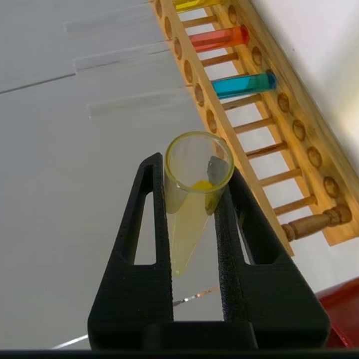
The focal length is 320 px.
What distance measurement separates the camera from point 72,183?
471 mm

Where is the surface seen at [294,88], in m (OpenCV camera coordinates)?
(0.102, -0.082, 0.293)

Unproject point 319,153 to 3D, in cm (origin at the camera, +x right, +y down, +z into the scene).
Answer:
(11.9, -2.3, 28.1)

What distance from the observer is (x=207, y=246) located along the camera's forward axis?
0.45 metres

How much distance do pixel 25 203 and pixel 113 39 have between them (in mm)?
329

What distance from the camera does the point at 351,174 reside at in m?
0.27

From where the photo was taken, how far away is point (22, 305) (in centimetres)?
40.7

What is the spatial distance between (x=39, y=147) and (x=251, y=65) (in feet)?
1.09

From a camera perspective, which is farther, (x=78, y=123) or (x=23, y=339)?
(x=78, y=123)

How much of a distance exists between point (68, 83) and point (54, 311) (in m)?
0.36

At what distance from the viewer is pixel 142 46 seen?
0.57 meters

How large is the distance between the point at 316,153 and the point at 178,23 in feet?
0.59

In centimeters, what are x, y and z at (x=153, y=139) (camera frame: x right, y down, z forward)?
(-4.3, -6.4, 50.7)

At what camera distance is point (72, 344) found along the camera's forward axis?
39.6 centimetres

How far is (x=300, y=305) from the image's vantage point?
0.07 m

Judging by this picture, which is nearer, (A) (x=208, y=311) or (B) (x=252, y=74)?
(B) (x=252, y=74)

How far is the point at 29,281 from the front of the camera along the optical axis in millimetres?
418

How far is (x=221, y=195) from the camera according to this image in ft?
0.37

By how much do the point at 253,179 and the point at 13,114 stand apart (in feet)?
1.38

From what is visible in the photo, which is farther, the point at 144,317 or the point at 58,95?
the point at 58,95

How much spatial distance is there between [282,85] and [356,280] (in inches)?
6.87

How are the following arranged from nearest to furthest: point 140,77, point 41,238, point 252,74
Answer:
point 252,74, point 41,238, point 140,77

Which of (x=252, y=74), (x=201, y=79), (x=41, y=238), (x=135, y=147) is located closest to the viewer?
(x=201, y=79)
